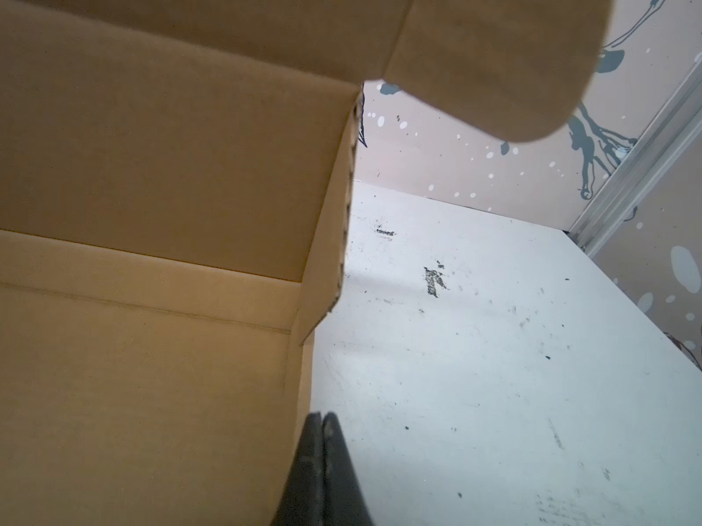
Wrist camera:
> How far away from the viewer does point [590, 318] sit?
Point [590, 318] sits about 37.8 cm away.
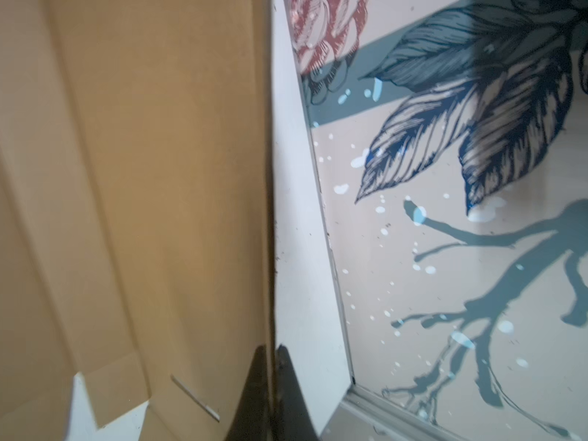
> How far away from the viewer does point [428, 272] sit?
Point [428, 272] sits about 43.5 cm away.
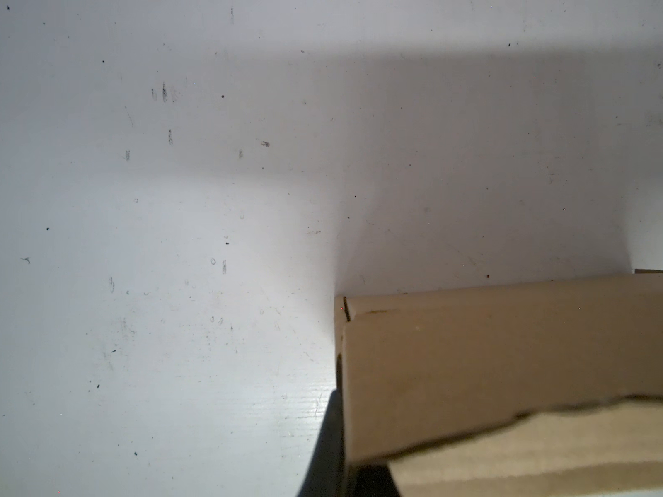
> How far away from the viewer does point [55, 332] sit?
Point [55, 332] sits about 25.9 cm away.
